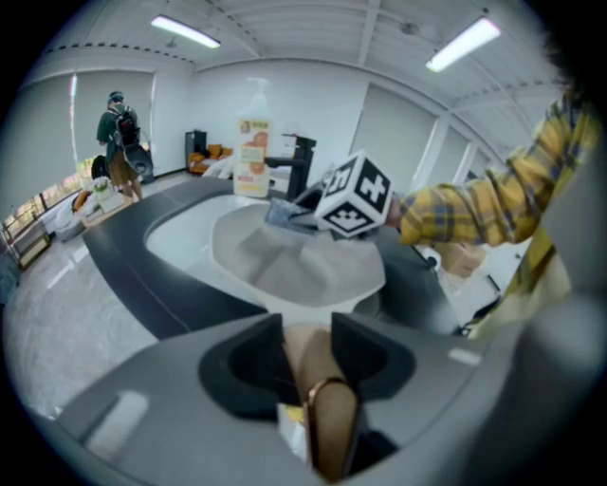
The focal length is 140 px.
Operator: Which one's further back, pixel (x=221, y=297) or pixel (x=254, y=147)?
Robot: Pixel (x=254, y=147)
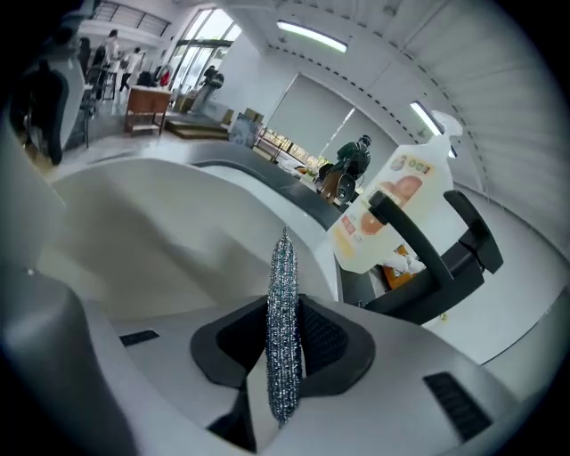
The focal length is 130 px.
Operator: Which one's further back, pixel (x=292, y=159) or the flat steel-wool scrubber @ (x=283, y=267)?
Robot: Pixel (x=292, y=159)
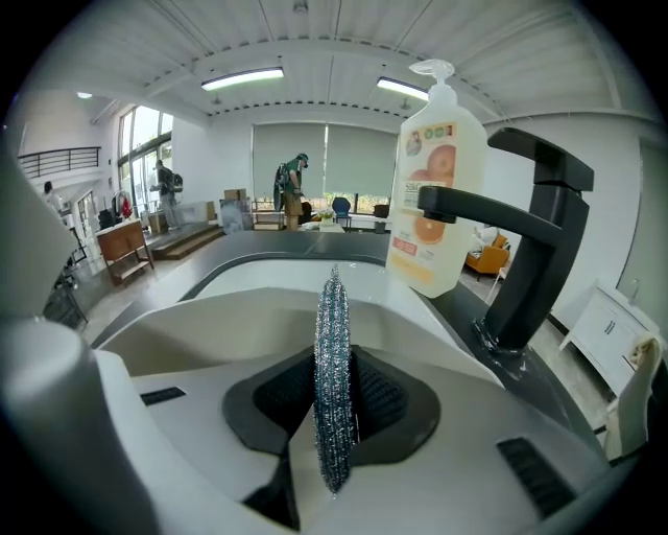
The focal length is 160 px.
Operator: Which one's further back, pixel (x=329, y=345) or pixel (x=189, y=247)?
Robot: Pixel (x=189, y=247)
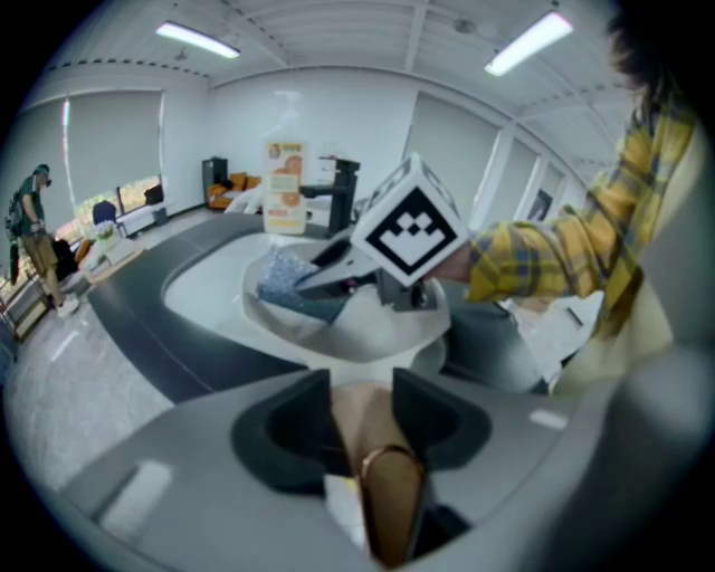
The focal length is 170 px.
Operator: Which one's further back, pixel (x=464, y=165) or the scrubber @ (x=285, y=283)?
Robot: Pixel (x=464, y=165)
